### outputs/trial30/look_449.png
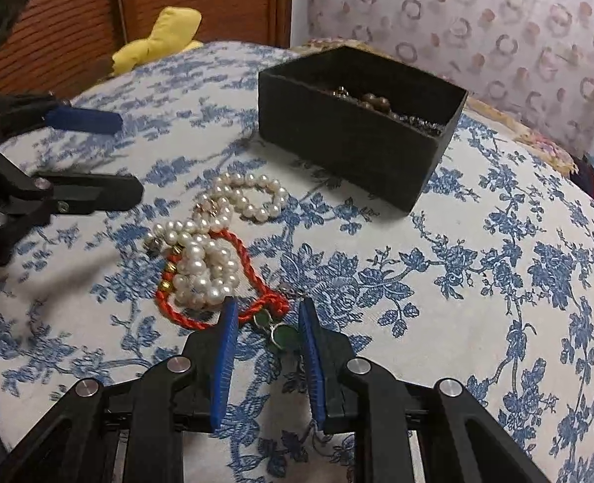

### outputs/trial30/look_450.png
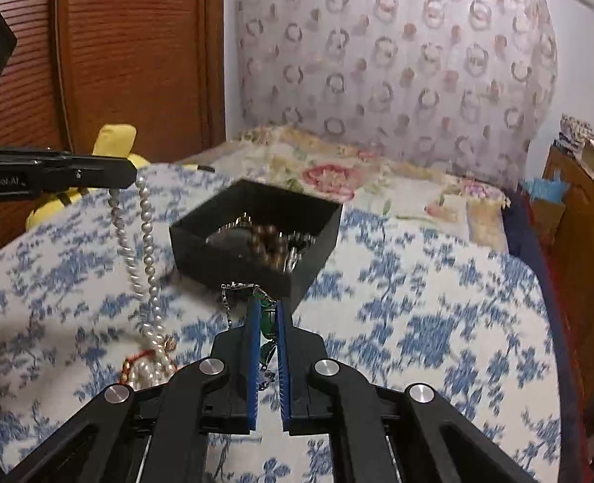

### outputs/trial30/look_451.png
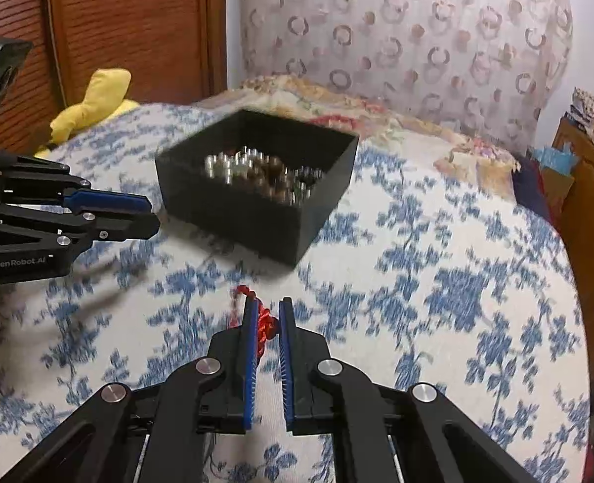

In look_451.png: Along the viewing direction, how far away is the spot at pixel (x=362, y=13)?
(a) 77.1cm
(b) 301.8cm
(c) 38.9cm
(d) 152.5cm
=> d
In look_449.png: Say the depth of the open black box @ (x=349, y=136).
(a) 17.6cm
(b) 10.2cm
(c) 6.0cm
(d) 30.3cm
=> a
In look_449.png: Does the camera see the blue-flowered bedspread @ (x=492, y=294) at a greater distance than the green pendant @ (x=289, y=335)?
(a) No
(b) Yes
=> b
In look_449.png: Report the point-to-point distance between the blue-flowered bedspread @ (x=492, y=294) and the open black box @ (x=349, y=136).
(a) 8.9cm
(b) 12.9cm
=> b
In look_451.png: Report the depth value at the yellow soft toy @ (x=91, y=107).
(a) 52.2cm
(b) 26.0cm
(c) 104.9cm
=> a
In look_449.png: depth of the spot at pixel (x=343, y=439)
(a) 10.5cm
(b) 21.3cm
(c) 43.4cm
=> a
